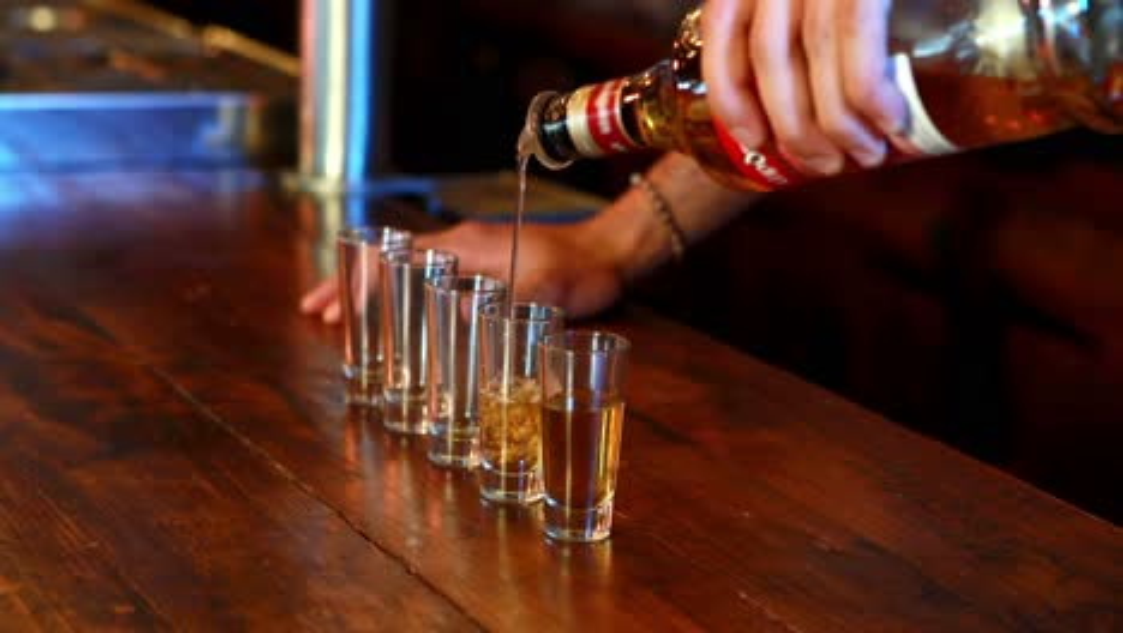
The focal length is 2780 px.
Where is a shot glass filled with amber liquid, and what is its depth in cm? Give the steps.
Position in the image: (512, 399)
Endpoints: (507, 502), (517, 303)
Span in pixels = √((517 - 507)² + (502 - 303)²) = 199 px
True span ≈ 10.0 cm
Depth = focal length × true span / span in pixels = 2780 × 10.0 / 199 = 139.7 cm
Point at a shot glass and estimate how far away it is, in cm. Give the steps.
Position in the image: (581, 430)
Endpoints: (577, 540), (584, 332)
Span in pixels = √((584 - 577)² + (540 - 332)²) = 208 px
True span ≈ 10.1 cm
Depth = focal length × true span / span in pixels = 2780 × 10.1 / 208 = 135.0 cm
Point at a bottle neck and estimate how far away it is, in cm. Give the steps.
Position in the image: (581, 123)
Endpoints: (519, 140), (634, 111)
Span in pixels = √((634 - 519)² + (140 - 111)²) = 119 px
True span ≈ 6.1 cm
Depth = focal length × true span / span in pixels = 2780 × 6.1 / 119 = 142.5 cm
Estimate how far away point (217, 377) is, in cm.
162.7
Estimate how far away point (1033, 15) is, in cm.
129.6
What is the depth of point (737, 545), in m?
1.368
